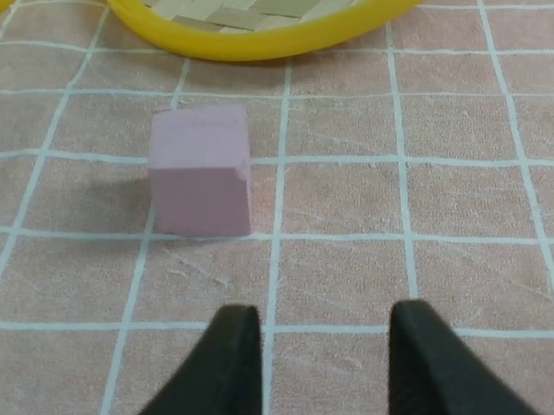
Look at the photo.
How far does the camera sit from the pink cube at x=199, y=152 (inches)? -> Maybe 11 inches.
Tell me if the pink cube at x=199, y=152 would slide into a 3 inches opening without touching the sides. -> yes
